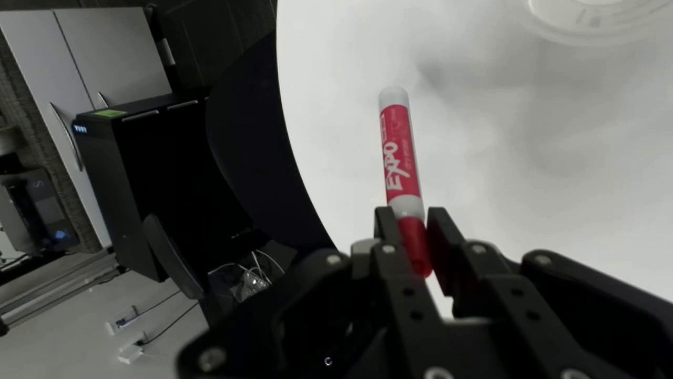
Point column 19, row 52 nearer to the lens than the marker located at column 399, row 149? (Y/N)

N.

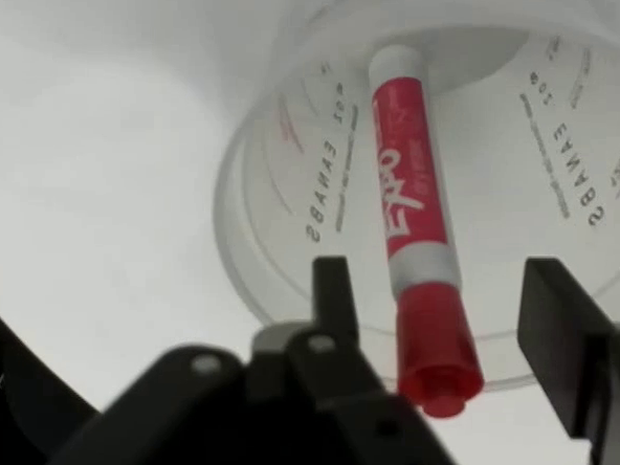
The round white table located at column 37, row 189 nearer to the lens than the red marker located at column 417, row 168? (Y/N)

N.

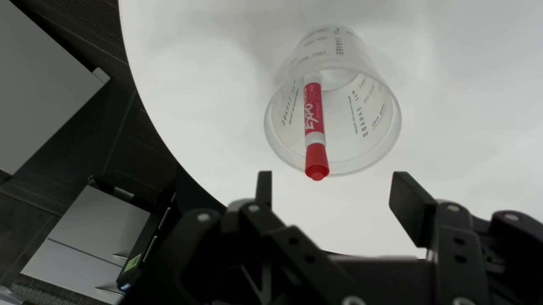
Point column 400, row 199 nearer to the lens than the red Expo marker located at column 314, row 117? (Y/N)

Y.

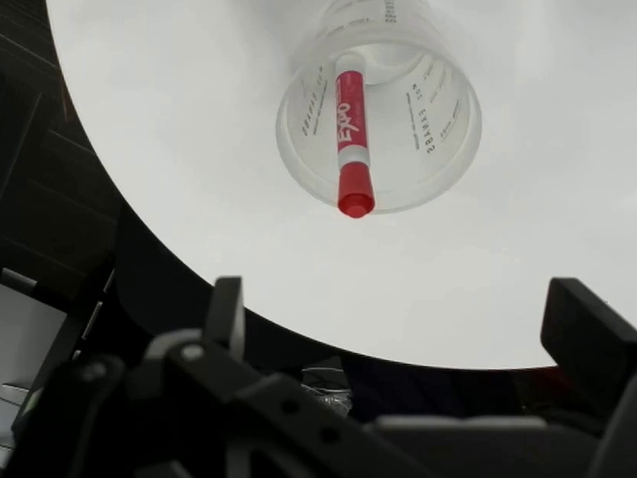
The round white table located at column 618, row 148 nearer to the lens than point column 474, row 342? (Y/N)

Y.

